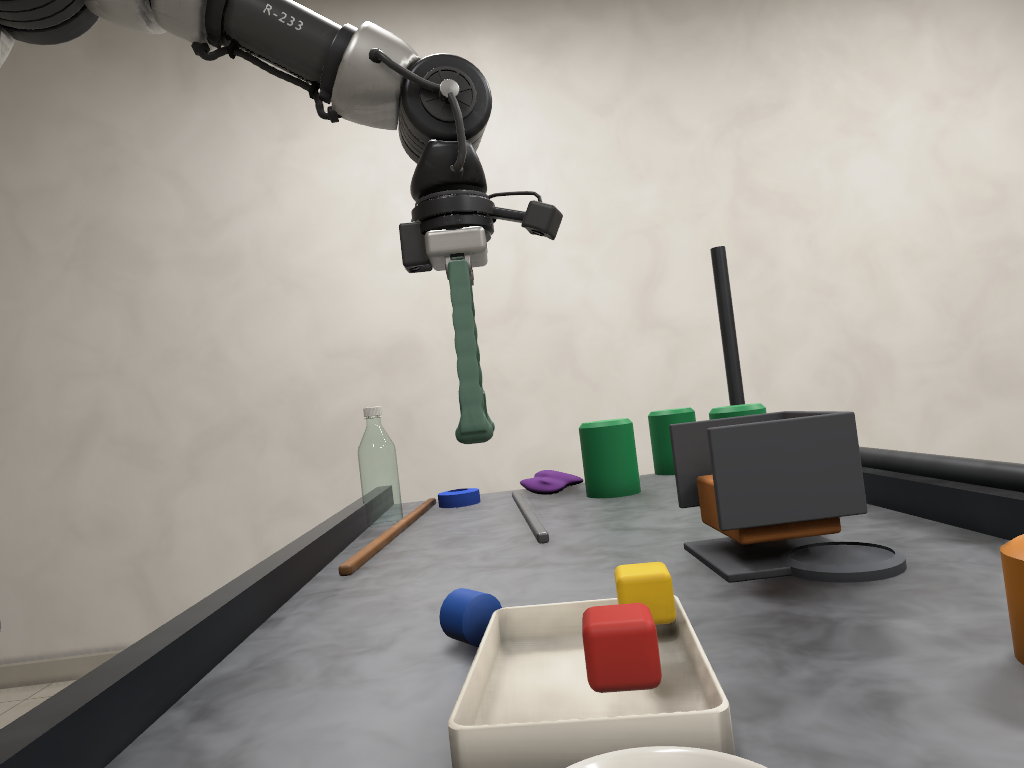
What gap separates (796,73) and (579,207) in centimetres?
128.4

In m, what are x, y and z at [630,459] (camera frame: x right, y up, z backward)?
(0.204, -0.130, -1.155)

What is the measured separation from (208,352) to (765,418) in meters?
3.07

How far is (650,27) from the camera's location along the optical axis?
3.34 m

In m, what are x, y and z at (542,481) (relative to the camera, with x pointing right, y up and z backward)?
(0.058, -0.184, -1.269)

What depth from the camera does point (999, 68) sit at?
3.37 meters

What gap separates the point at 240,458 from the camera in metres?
3.23

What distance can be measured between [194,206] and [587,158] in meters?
1.94

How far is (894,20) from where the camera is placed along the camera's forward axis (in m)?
3.37

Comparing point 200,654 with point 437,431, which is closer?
point 200,654

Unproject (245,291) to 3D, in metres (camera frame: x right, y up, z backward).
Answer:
(-1.293, 0.449, -3.257)

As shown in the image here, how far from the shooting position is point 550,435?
10.695 feet

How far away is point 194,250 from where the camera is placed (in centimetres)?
326.0

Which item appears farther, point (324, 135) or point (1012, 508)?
point (324, 135)

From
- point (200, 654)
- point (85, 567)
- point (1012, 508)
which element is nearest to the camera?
point (200, 654)

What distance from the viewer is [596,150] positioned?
10.878 feet

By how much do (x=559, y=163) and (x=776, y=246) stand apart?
1147 millimetres

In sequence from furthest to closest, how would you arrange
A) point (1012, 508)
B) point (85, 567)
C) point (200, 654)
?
1. point (85, 567)
2. point (1012, 508)
3. point (200, 654)

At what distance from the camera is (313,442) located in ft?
10.62

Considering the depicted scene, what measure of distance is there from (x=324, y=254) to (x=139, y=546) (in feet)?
5.42

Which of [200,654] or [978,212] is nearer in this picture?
[200,654]

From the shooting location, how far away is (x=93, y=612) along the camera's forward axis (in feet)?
10.46

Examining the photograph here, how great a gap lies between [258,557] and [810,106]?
3493 mm
